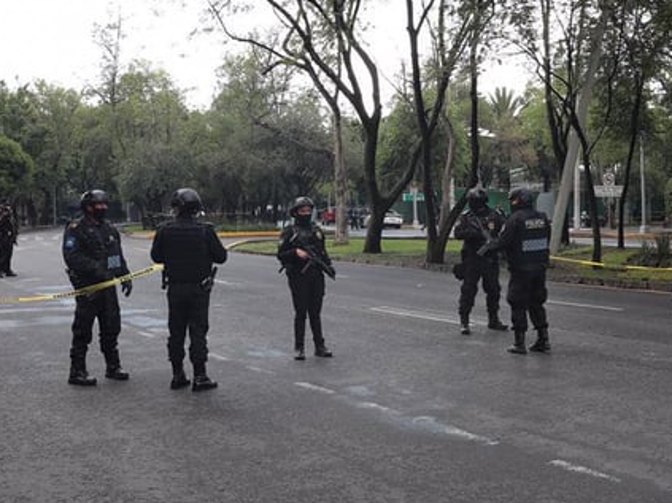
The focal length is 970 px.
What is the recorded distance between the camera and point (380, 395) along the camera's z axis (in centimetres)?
812

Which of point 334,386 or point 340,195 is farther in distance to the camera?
point 340,195

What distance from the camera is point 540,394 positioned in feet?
26.3

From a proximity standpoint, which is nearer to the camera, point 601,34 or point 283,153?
point 601,34

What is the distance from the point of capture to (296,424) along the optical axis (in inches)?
281

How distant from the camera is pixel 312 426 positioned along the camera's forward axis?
7075mm

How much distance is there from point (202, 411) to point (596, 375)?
3633mm

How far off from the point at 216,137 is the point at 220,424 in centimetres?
6023

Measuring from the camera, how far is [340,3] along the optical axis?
28.5 meters

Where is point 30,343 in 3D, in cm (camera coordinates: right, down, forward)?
(-361, 109, 1195)

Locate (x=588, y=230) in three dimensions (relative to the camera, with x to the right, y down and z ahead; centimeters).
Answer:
(1441, -117, 5466)

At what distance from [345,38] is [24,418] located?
938 inches

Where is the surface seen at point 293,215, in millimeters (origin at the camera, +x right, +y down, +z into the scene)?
(-442, -386, 10273)

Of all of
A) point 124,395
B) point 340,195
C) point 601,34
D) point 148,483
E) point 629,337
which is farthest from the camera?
point 340,195

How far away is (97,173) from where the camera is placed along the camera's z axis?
7820cm

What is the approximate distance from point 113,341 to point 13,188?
68.2 metres

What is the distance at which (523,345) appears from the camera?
407 inches

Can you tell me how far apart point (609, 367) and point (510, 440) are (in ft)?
10.6

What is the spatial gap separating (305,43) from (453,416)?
81.6 feet

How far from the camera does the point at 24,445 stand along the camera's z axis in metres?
6.83

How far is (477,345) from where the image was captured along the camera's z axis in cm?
1100

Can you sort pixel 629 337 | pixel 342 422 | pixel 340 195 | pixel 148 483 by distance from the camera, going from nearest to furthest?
pixel 148 483 → pixel 342 422 → pixel 629 337 → pixel 340 195
